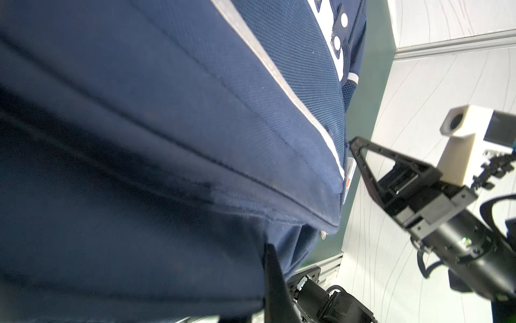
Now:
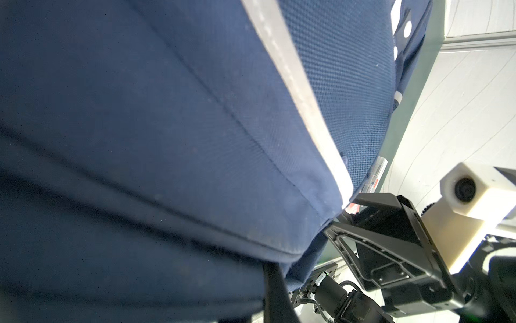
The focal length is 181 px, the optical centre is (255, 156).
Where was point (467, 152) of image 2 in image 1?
[429, 148]
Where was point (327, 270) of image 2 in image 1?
[309, 274]
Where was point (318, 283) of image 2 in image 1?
[299, 288]
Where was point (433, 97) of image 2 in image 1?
[394, 100]
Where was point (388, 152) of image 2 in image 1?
hidden
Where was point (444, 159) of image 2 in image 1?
hidden
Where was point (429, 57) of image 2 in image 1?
[385, 66]
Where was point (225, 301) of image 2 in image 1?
on the gripper
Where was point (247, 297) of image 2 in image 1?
on the gripper
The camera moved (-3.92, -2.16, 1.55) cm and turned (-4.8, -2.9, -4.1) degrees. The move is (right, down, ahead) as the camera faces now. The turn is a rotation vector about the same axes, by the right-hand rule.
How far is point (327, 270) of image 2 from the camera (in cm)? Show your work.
Same point in image 1: (309, 274)
Lens distortion: small, but non-square pixels can throw off triangulation
Depth ≈ 46.5 cm
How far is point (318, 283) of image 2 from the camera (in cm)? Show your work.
Same point in image 1: (299, 288)
Lens distortion: small, but non-square pixels can throw off triangulation
Depth ≈ 43.2 cm
